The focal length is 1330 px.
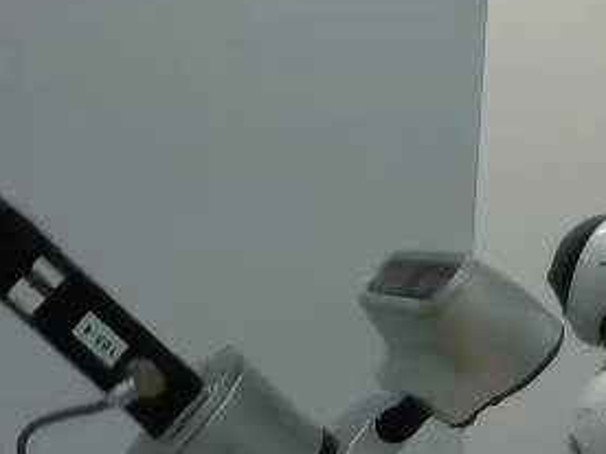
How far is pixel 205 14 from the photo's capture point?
847mm

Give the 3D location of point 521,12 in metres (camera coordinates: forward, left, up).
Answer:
(2.510, -0.393, 0.391)

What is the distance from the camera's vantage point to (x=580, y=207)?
8.088 ft

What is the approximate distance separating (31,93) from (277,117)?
0.524 feet

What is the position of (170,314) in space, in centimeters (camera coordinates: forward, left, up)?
(82.3, 8.2, -5.4)

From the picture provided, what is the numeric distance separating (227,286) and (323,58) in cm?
15.4

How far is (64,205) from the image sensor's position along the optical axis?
83.6 centimetres

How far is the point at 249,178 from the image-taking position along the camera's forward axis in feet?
2.73

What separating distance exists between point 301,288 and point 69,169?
0.545 ft

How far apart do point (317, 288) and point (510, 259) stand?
168.2 centimetres

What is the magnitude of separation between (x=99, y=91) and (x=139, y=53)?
1.36 inches

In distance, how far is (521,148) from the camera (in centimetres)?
248.6

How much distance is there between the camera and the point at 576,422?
6.716 feet

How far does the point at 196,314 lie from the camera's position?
822 millimetres

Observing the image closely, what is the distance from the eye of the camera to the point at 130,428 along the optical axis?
2.680 ft

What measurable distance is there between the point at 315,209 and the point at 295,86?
0.257 ft

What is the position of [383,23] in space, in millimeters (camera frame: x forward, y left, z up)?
(839, -49, 126)

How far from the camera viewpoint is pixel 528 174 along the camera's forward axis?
97.68 inches
